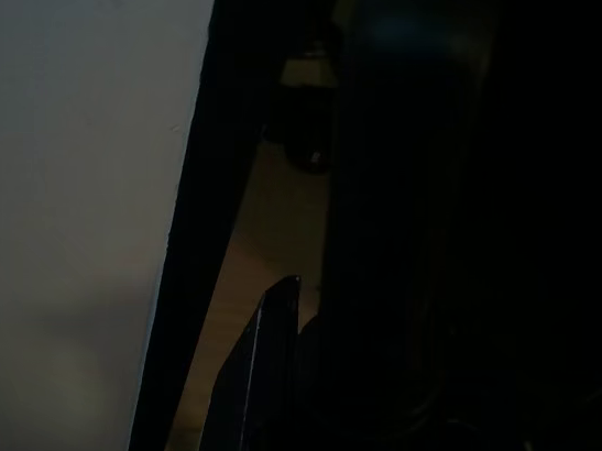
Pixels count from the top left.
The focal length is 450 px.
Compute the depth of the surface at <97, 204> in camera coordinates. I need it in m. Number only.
0.250
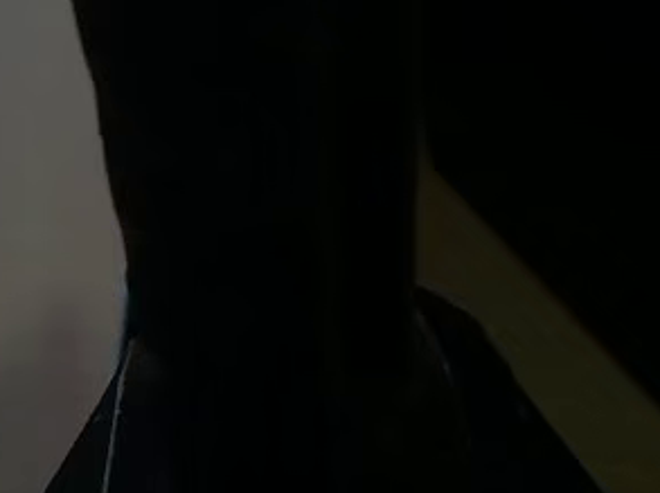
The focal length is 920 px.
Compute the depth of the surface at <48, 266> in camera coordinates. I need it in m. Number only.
0.284
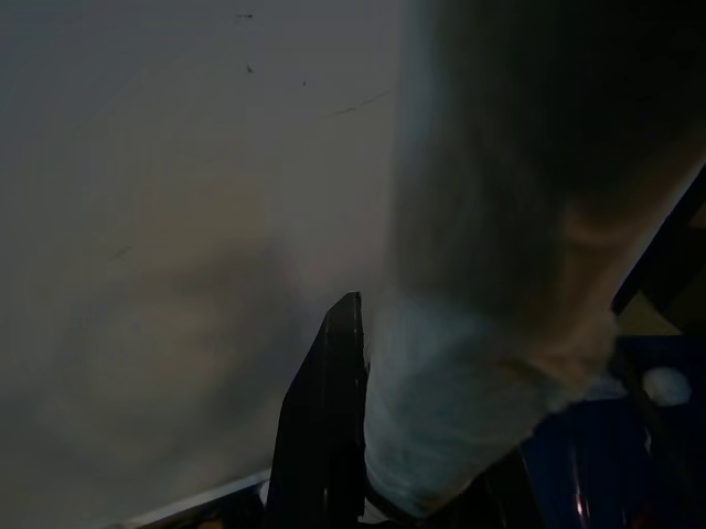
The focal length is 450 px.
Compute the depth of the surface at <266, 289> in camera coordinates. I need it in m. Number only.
0.316
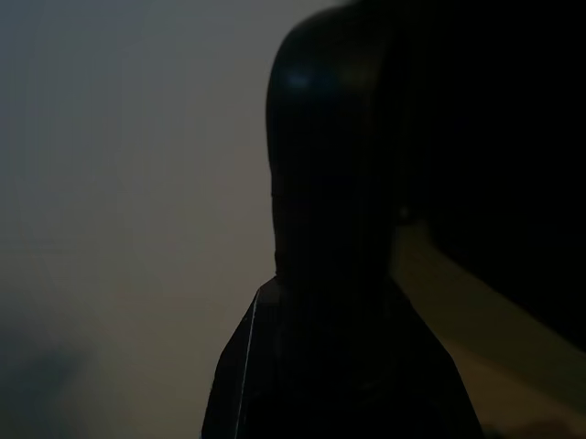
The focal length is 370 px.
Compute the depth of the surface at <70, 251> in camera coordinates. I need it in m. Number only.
0.262
